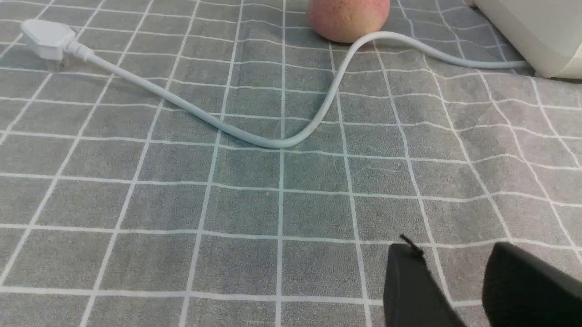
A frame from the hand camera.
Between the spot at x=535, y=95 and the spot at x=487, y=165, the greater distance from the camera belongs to the spot at x=535, y=95.
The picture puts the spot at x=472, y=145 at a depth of thirty-three centimetres.
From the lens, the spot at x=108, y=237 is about twenty-three centimetres away.
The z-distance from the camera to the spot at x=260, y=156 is twenty-nine centimetres.
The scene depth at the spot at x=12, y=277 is twenty-one centimetres.
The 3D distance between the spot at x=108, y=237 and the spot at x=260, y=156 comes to eleven centimetres.
